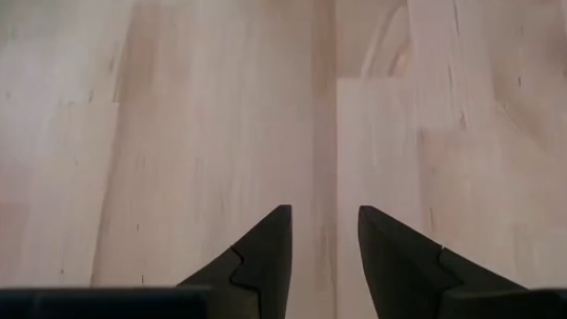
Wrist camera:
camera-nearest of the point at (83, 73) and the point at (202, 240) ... the point at (202, 240)
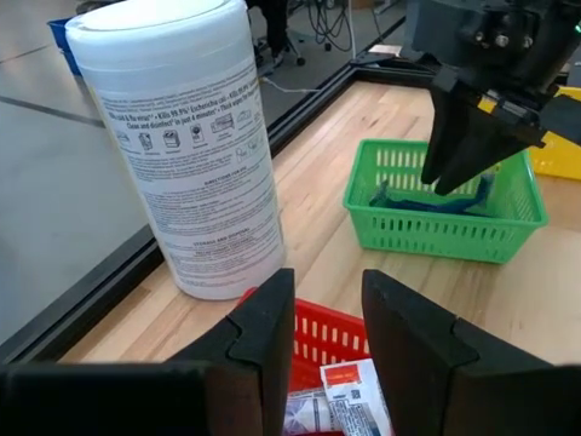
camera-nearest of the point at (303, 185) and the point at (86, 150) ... the point at (303, 185)
